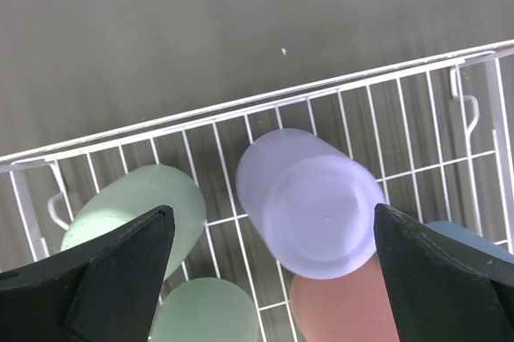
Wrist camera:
(1) Forward distance along the gripper's axis, fingertips to the light green cup at pixel [152, 186]? Report lengths in mm.
Solution: roughly 52 millimeters
(2) In which direction and by how much should the end effector translate sideways to align with the light green cup at pixel [152, 186]? Report lengths in mm.
Solution: 77 millimeters left
